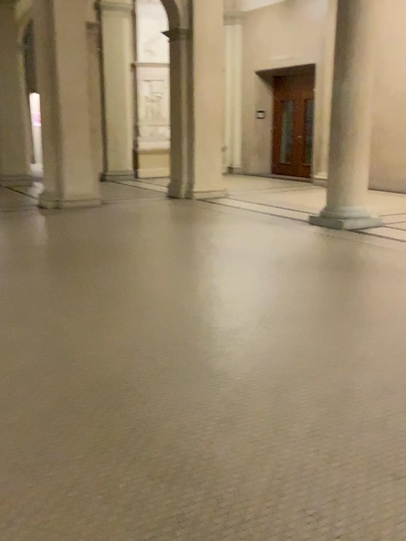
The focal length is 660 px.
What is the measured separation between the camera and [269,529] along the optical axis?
2.47 m

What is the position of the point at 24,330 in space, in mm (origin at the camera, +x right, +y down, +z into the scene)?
(-1313, 447, 4790)

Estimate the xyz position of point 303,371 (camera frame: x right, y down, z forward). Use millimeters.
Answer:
(609, 612, 4023)

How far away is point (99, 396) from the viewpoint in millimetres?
3663

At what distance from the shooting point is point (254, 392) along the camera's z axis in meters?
3.71

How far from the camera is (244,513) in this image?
2569 millimetres

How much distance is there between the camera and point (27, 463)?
2914 mm

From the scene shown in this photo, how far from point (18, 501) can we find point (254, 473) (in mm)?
997

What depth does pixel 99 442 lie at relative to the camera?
123 inches

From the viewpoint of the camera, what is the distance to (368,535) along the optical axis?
244 cm

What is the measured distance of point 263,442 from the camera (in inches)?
124

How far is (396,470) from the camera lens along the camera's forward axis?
2893mm

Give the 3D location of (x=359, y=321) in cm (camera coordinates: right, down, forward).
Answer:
(117, 38, 497)
